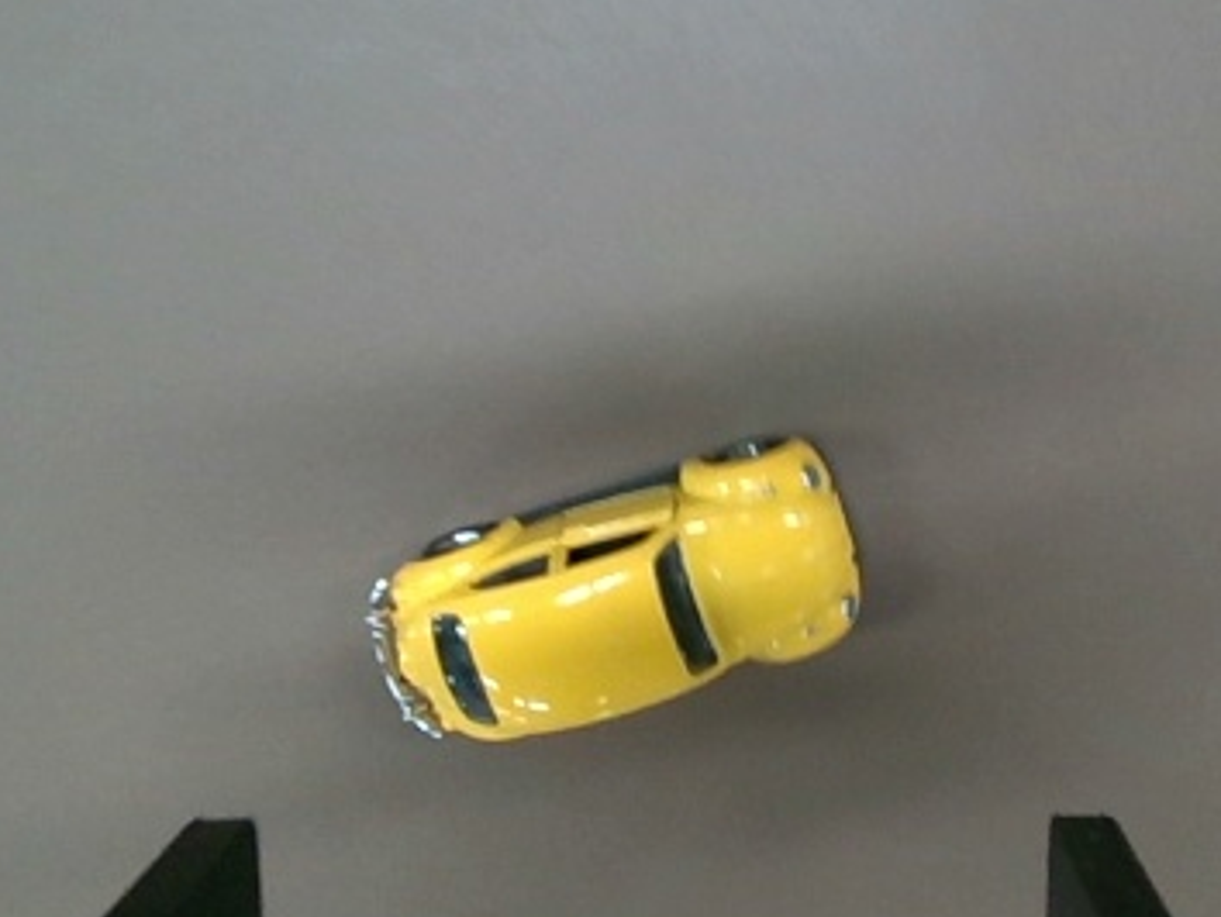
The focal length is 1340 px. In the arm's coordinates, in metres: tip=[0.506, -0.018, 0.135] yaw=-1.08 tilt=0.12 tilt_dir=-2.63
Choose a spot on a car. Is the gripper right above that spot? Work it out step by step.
Car: at (626, 608)
Where the gripper would land: (691, 512)
Offset right in the image ≈ -0.014 m
Offset up in the image ≈ -0.018 m
Image right, in the arm's axes = (cos(yaw), sin(yaw)) = (cos(-1.08), sin(-1.08)) = (0.471, -0.882)
Image up, in the arm's axes = (-sin(yaw), cos(yaw)) = (0.882, 0.471)
Move = offset right * image right + offset up * image up = -0.014 * (0.471, -0.882) + (-0.018) * (0.882, 0.471) = (-0.022, 0.004) m
Goal = tip + move = (0.506, -0.018) + (-0.022, 0.004) = (0.484, -0.014) m
Distance to move = sqrt((-0.022)^2 + 0.004^2) = 0.022 m
Lined up (within 0.02 m)? 0.022 >= 0.02, so no
